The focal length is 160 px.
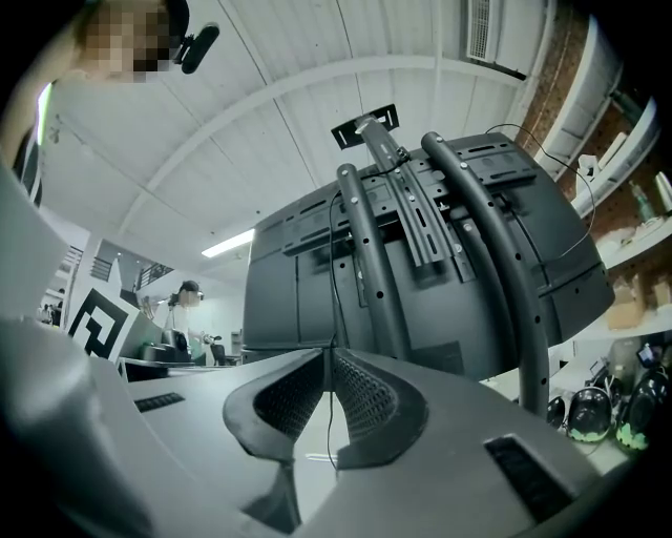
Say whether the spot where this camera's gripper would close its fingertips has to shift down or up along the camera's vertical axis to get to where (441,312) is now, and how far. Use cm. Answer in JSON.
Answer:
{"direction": "down", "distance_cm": 2.5}

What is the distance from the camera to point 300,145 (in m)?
1.399

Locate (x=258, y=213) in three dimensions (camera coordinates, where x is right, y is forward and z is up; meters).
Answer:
(-1.094, 2.172, 0.824)

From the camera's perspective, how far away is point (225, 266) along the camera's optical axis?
3215mm

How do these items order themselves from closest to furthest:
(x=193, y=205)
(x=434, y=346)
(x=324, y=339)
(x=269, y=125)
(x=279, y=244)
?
(x=434, y=346)
(x=324, y=339)
(x=279, y=244)
(x=269, y=125)
(x=193, y=205)

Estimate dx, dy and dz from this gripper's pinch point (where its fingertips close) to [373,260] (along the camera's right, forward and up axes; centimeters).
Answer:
(6.9, 13.2, 6.7)

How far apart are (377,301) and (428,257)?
120 millimetres

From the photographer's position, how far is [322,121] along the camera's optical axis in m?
1.199

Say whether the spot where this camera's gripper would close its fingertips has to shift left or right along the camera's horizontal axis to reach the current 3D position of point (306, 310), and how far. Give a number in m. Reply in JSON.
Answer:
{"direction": "left", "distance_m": 0.064}

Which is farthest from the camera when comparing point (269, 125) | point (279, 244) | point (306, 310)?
point (269, 125)

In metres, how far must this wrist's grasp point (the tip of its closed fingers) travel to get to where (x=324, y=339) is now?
0.282

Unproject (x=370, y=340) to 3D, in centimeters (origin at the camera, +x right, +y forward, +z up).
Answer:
(7.2, 28.8, -13.8)

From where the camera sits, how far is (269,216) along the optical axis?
0.697 meters

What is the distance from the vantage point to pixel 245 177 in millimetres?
1577

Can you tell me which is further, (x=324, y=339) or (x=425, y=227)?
(x=324, y=339)

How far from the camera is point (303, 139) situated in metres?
1.341

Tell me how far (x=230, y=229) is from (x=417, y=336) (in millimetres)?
2873

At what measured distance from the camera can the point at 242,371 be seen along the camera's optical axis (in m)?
0.065

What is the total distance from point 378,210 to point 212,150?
1912 mm

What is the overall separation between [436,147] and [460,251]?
0.222 metres

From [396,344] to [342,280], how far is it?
19.6cm

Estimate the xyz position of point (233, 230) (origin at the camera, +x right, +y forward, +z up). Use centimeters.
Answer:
(-165.2, 237.6, 64.6)

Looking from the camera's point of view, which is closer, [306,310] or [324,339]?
[324,339]

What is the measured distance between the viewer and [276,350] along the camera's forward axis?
399 mm

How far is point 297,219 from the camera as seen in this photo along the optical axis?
1.390 ft

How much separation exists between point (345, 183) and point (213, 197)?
221.8 cm

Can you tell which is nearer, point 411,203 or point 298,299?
point 411,203
